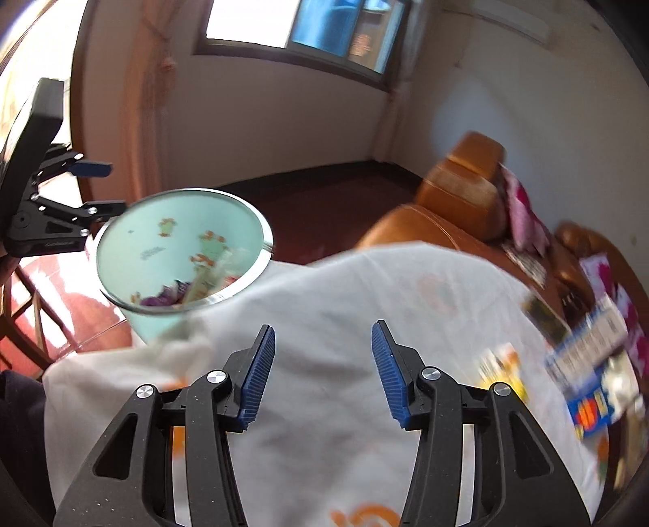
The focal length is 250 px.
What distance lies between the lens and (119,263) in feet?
0.83

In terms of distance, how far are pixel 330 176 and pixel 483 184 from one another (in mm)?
1351

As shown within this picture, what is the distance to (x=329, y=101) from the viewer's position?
1.52 metres

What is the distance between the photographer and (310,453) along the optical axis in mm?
122

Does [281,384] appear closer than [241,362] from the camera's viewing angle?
No

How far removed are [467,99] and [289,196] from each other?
2016 mm

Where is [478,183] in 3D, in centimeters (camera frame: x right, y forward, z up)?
(75.5, 97.9, 39.7)

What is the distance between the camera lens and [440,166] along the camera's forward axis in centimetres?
104.3

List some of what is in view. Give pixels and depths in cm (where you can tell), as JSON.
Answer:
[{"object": "blue box", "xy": [592, 410]}, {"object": "wooden chair", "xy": [24, 308]}, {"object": "white tablecloth", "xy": [345, 292], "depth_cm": 22.5}, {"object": "yellow wrapper", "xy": [503, 365], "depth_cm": 19.2}, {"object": "bin", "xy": [162, 243], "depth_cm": 34.0}]

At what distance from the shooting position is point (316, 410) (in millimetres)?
144

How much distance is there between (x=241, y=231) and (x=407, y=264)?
0.23m

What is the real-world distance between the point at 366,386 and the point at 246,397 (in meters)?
0.12

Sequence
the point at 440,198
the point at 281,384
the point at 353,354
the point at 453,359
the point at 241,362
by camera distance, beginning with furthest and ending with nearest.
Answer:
the point at 440,198
the point at 453,359
the point at 353,354
the point at 281,384
the point at 241,362

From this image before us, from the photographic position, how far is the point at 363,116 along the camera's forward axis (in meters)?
1.89

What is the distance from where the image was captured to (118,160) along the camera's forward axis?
73.5cm

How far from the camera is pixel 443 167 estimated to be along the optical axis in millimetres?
1040

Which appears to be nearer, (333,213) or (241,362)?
(241,362)

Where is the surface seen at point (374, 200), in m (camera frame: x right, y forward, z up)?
(0.432, 1.957, 0.531)
